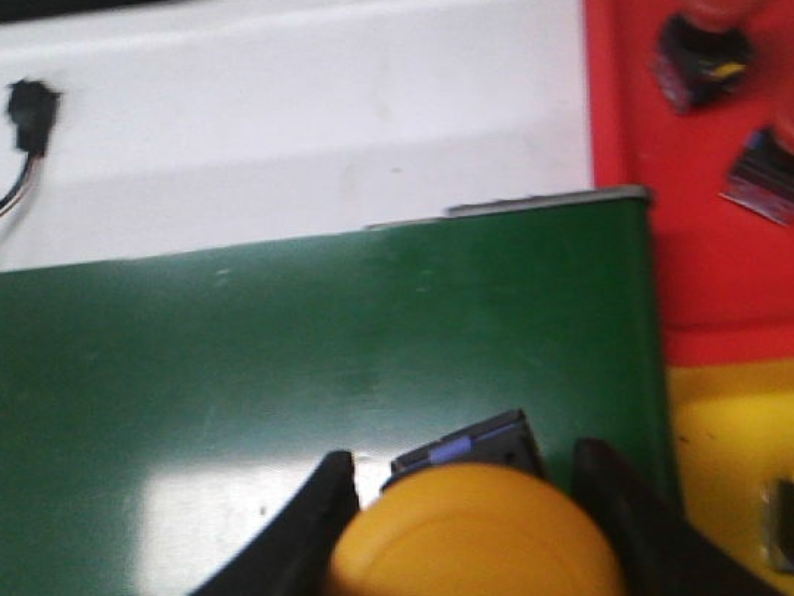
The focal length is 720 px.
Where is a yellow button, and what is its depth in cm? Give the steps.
Location: (477, 573)
Edge pixels: (330, 570), (621, 570)
Apparent size = 621 - 330 = 291 px
True size ≈ 3.3 cm
Depth = focal length * true size / apparent size = 720 * 3.3 / 291 = 8.2 cm
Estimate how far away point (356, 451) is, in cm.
26.4
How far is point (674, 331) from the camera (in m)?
0.298
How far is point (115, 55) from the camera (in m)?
0.407
